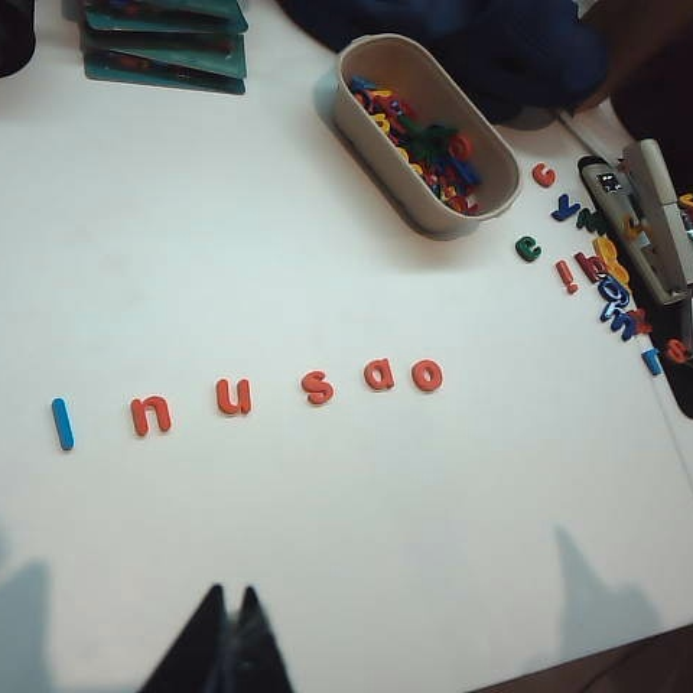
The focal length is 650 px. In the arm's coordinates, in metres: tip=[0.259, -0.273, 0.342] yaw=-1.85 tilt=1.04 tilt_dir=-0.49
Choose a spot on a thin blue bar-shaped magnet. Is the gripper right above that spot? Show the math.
Thin blue bar-shaped magnet: pixel (67, 439)
Where the gripper would land: (77, 673)
Error right in the image ≈ -0.028 m
Error up in the image ≈ 0.124 m
Image right, in the arm's axes = (cos(yaw), sin(yaw)) = (cos(-1.85), sin(-1.85)) = (-0.276, -0.961)
Image up, in the arm's axes = (-sin(yaw), cos(yaw)) = (0.961, -0.276)
Move = error right × image right + error up × image up = -0.028 × (-0.276, -0.961) + 0.124 × (0.961, -0.276) = (0.127, -0.007) m
New position = tip + move = (0.259, -0.273) + (0.127, -0.007) = (0.386, -0.280) m
Distance to move = √(0.127² + (-0.007)²) = 0.127 m
Lined up (within 0.02 m)? 0.127 ≥ 0.02, so no
